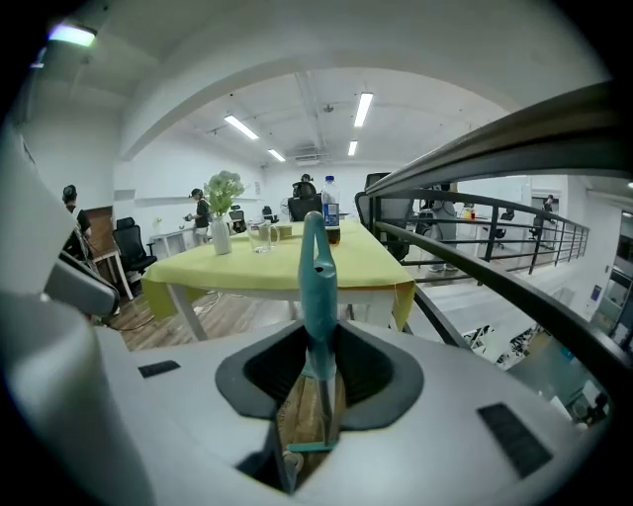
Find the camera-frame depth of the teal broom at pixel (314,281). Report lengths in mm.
Approx. 84 mm.
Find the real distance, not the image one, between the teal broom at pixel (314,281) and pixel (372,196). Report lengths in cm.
Approx. 99.7 cm.
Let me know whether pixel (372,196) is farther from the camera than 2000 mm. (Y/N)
N.
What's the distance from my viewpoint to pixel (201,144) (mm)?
Approx. 2805 mm.
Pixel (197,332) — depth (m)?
Approx. 0.477 m.
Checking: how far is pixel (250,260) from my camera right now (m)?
Approx. 0.386 m.
